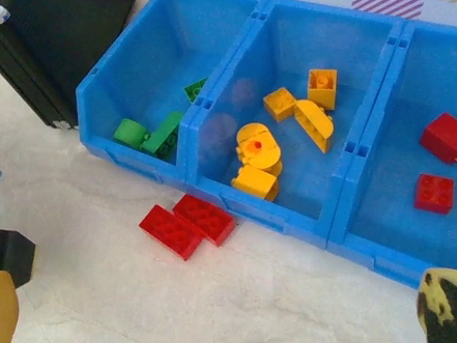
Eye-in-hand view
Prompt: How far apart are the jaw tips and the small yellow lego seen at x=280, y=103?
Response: 42.8 cm

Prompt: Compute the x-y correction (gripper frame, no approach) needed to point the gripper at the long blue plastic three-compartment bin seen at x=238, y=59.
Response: 2.8 cm right, then 4.4 cm down

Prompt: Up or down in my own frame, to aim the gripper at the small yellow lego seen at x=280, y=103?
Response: down

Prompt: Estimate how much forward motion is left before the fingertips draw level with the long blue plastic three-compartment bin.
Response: 35.8 cm

